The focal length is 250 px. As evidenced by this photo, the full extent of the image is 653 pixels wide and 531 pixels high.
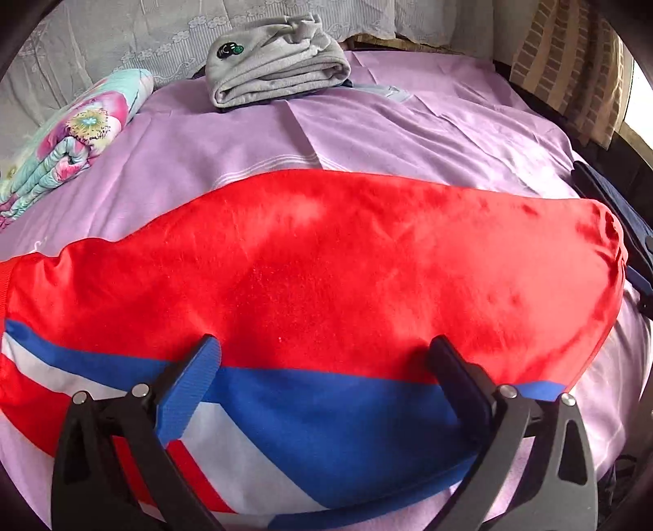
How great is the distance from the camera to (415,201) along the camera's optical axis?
15.6cm

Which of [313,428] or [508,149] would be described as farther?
[508,149]

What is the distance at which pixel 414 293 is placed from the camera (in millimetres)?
123

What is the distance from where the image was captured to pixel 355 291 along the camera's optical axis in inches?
4.84

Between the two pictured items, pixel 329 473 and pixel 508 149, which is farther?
pixel 508 149

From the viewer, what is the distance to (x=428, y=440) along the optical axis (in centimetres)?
8.1

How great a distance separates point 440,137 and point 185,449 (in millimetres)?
369

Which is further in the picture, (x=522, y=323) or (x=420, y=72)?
(x=420, y=72)

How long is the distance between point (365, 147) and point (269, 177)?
11.2cm

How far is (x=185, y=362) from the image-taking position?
0.081m

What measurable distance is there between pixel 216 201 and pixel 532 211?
25.6 centimetres

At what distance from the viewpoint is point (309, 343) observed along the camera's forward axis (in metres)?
0.107

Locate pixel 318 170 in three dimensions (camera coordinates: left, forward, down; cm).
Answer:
(0.4, 16.2, -6.6)

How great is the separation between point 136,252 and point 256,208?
79 mm

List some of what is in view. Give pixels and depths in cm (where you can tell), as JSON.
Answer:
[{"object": "floral quilt", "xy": [77, 135]}, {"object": "bed", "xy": [408, 135], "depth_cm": 26.1}]

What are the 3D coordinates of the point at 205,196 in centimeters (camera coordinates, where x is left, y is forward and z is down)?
(7.6, 14.3, -4.6)

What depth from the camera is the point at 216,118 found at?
29.4cm

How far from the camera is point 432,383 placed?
0.320ft
